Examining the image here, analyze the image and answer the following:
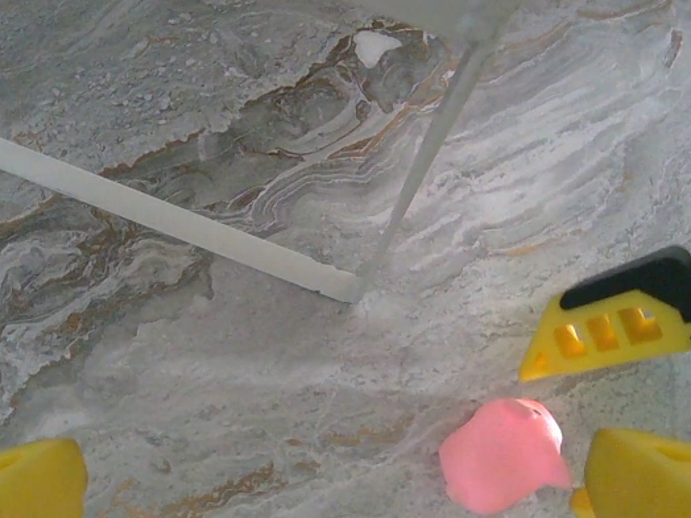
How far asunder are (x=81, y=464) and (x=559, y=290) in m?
0.186

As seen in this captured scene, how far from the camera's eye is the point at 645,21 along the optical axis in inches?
10.30

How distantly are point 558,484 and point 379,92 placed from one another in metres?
0.170

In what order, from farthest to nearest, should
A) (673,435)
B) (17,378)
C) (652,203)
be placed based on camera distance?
(652,203), (673,435), (17,378)

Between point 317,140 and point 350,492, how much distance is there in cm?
14.0

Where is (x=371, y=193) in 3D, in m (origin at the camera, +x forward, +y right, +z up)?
(0.218, 0.011, 0.027)

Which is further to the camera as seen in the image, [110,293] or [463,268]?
[463,268]

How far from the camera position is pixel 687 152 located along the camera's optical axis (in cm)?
24.3

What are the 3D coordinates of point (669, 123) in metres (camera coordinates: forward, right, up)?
(0.246, 0.151, 0.063)

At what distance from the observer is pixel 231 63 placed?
22.6 cm

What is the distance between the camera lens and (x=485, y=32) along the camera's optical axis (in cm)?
5.6

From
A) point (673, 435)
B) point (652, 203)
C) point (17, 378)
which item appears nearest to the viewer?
point (17, 378)

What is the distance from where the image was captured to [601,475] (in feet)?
0.293

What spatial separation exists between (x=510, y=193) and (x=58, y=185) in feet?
0.612

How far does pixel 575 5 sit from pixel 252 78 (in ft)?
0.537

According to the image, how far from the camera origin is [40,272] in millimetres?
192

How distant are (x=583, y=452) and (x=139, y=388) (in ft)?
0.555

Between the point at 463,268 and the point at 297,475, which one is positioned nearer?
the point at 297,475

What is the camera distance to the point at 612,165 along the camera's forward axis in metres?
0.236

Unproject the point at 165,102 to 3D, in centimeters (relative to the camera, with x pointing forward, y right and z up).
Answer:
(21.7, -7.7, 6.7)

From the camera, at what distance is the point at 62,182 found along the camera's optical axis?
200 millimetres

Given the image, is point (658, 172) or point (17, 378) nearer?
point (17, 378)

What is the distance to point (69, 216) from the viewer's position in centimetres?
19.9
